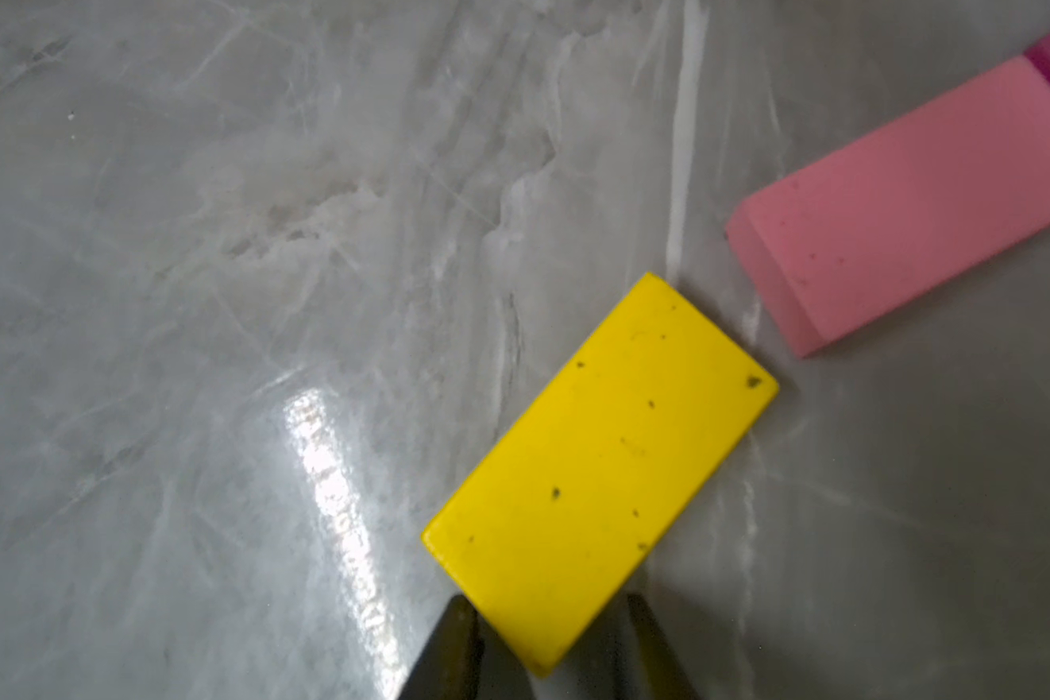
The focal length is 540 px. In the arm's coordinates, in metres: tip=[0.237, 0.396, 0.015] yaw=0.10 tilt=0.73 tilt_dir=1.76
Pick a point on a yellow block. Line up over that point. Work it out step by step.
Yellow block: pixel (600, 466)
Where the gripper would land: (550, 626)
Gap right in the picture ≈ 0.010 m
Gap up in the picture ≈ 0.025 m
Picture right, in the arm's axes = (cos(yaw), sin(yaw)) = (cos(0.10), sin(0.10)) = (0.995, 0.100)
Picture up, in the arm's axes = (-sin(yaw), cos(yaw)) = (-0.100, 0.995)
Move = gap right · picture right + gap up · picture up = 0.010 · (0.995, 0.100) + 0.025 · (-0.100, 0.995) = (0.007, 0.026) m
Goal = tip + move = (0.237, 0.396) + (0.007, 0.026) = (0.244, 0.422) m
Length of the move = √(0.007² + 0.026²) = 0.027 m
Lined up already (within 0.02 m)? 0.027 ≥ 0.02, so no
